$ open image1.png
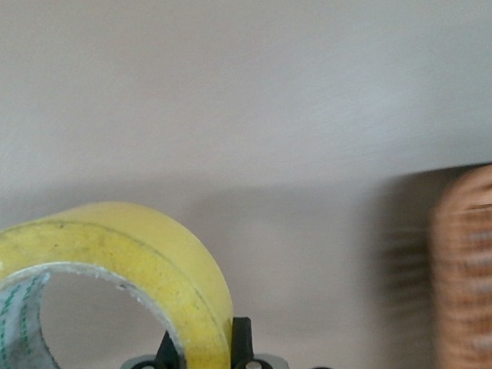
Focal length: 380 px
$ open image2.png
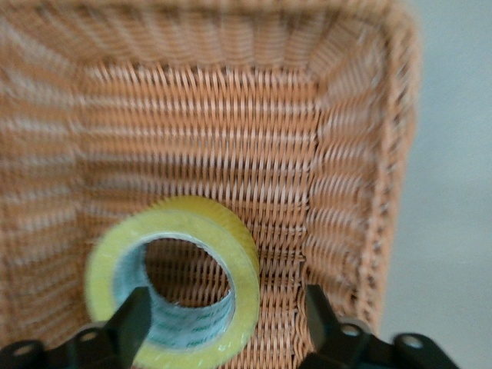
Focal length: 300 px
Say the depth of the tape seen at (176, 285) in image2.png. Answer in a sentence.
The tape seen at (176, 285) in image2.png sits 23.7cm from the camera.
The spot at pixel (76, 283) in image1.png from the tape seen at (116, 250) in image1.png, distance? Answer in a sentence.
distance from the spot at pixel (76, 283) in image1.png to the tape seen at (116, 250) in image1.png is roughly 17.2cm
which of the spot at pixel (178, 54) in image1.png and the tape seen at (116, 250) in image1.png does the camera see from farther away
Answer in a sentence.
Looking at the spot at pixel (178, 54) in image1.png and the tape seen at (116, 250) in image1.png, the one further back is the spot at pixel (178, 54) in image1.png.
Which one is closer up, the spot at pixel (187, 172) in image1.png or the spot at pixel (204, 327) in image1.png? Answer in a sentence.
Depth-wise, of the spot at pixel (187, 172) in image1.png and the spot at pixel (204, 327) in image1.png, the nearer is the spot at pixel (204, 327) in image1.png.
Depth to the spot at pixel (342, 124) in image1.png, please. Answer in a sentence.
The camera is separated from the spot at pixel (342, 124) in image1.png by 26.4cm.
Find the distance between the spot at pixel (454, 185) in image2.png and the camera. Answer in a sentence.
The camera sees the spot at pixel (454, 185) in image2.png at a depth of 21.8cm.
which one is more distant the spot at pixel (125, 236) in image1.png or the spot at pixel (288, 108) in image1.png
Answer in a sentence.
Out of the spot at pixel (125, 236) in image1.png and the spot at pixel (288, 108) in image1.png, the one further from the camera is the spot at pixel (288, 108) in image1.png.
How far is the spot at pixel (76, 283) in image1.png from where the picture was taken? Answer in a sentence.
The camera sees the spot at pixel (76, 283) in image1.png at a depth of 25.7cm.
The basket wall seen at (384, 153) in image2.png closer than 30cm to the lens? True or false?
true
